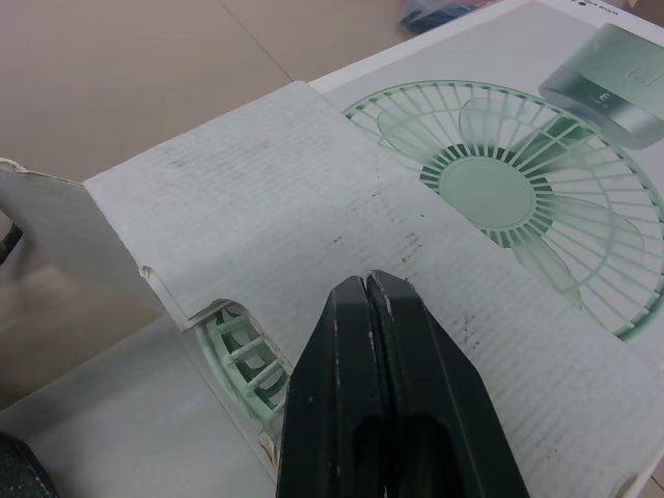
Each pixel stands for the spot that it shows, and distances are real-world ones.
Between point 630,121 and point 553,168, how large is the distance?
4.6cm

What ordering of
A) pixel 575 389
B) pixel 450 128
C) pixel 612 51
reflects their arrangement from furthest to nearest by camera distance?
pixel 612 51
pixel 450 128
pixel 575 389

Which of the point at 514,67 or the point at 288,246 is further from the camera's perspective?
the point at 514,67

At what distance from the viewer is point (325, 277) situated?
11.1 centimetres

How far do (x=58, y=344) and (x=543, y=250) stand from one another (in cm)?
16.9

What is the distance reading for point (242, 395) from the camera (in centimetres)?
9.4

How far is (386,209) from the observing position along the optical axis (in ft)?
0.402

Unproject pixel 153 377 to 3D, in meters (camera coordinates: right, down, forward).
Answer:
(-0.064, 0.043, 0.144)

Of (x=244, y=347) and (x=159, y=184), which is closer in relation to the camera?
(x=244, y=347)

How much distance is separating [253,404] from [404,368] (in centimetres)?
4.4

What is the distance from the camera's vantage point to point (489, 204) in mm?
124

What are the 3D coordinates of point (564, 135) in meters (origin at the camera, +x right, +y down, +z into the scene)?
(0.081, -0.043, 0.144)

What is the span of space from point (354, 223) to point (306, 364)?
61mm

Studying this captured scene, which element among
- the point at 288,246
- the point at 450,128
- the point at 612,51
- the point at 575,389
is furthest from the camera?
the point at 612,51

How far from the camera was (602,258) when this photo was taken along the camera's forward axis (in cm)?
11.5

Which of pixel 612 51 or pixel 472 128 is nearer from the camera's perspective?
pixel 472 128

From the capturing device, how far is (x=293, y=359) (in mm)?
91

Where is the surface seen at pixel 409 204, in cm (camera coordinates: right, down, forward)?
(2.2, -1.5, 11.9)

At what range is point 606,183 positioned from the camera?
0.132 m

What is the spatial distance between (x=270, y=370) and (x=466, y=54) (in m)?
0.152

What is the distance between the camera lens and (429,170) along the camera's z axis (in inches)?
5.16

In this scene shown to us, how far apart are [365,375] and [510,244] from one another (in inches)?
2.87

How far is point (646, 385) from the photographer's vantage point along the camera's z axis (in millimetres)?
94
